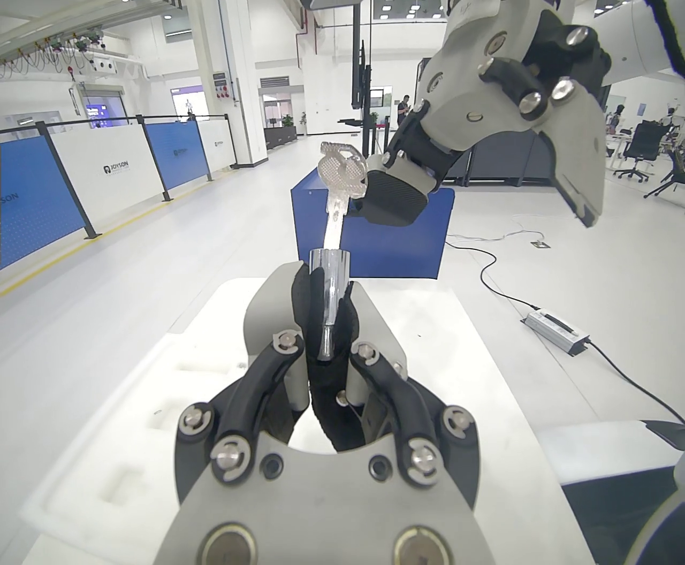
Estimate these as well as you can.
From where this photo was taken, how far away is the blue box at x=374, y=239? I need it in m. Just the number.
0.687
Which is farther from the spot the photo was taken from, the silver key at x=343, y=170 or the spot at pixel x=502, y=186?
spot at pixel x=502, y=186
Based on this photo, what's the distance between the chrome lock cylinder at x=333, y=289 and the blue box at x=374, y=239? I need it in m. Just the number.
0.597
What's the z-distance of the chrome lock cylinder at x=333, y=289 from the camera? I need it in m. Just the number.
0.116
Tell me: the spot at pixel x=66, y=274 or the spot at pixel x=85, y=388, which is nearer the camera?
spot at pixel x=85, y=388
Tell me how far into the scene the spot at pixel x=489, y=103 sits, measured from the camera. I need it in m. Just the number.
0.122
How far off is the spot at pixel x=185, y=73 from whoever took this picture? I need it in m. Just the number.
4.954
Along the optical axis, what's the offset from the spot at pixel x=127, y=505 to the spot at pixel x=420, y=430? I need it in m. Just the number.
-0.184
